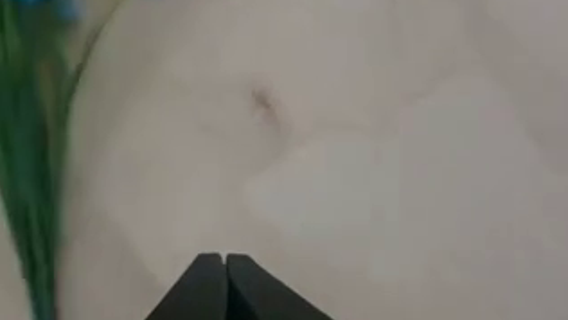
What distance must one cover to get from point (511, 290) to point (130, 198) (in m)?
0.139

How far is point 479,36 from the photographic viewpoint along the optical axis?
0.230 m

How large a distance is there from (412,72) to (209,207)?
0.297ft

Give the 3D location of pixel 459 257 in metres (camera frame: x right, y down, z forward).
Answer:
(0.060, 0.035, 0.217)

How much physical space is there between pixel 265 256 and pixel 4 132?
4.30 inches

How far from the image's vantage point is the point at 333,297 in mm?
214

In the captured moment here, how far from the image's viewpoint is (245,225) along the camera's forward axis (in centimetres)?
21.8

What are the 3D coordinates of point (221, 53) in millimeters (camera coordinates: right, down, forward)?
(-25, -42, 229)

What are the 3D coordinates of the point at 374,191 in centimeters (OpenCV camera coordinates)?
(3.1, 1.2, 22.1)

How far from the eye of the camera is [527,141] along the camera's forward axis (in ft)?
0.735

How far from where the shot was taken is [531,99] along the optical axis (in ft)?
0.744

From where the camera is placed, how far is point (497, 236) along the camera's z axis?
21.9 centimetres

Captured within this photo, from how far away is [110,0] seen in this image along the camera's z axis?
0.761 feet

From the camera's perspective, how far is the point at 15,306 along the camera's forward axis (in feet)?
0.693

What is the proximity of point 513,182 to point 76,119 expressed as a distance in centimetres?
16.4

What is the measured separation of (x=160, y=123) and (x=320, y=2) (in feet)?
0.255

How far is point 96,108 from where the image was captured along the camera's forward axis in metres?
0.224
